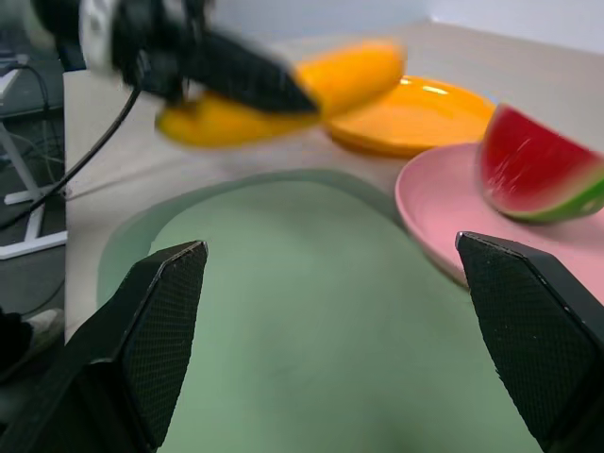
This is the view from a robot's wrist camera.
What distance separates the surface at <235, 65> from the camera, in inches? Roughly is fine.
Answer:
About 7in from the camera.
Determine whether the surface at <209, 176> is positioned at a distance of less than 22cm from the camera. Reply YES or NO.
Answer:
NO
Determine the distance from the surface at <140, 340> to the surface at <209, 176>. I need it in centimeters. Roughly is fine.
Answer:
28cm or so.
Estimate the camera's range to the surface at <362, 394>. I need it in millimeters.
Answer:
It's about 170mm away.
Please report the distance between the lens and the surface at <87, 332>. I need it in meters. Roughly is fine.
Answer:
Close to 0.06m.
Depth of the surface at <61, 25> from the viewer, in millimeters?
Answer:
Maybe 183mm.
